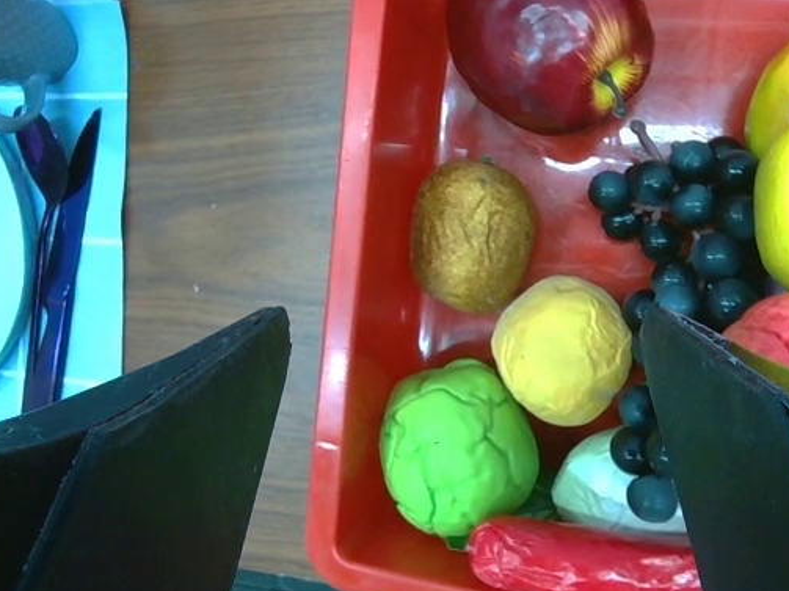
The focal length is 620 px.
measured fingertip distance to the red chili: 122 mm.
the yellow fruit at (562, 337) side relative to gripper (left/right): Right.
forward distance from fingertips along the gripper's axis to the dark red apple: 119 mm.
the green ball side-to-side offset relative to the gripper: Left by 3 mm.
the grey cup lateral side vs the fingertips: Left.
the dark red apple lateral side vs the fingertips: Right.
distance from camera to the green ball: 242 mm.
